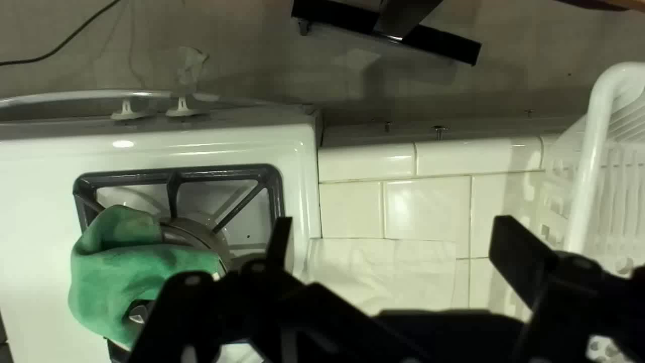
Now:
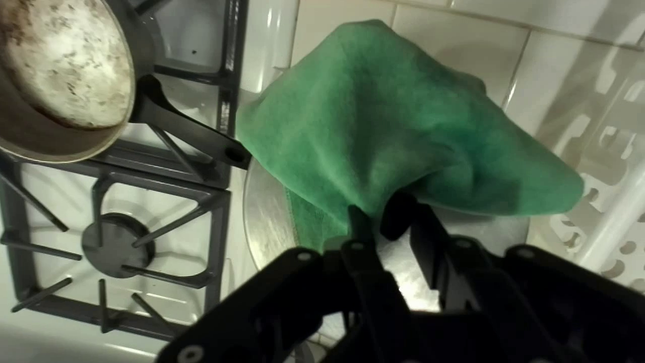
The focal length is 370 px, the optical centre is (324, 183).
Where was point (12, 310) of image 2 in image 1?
out of view
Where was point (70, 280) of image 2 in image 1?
out of view
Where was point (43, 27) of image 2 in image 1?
hidden
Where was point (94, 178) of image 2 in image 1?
hidden
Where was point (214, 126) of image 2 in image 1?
hidden
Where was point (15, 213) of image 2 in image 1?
out of view
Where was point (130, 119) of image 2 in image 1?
hidden
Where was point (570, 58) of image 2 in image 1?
[502, 185]
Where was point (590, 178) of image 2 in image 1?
hidden
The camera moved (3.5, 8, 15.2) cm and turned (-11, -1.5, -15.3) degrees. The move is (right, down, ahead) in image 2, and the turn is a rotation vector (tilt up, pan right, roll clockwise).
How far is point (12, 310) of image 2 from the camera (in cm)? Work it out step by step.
Match in image 1: out of view, so can't triangulate
Estimated depth ≈ 48.2 cm
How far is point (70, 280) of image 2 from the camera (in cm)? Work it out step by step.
Match in image 1: out of view, so can't triangulate
Estimated depth ≈ 46.9 cm
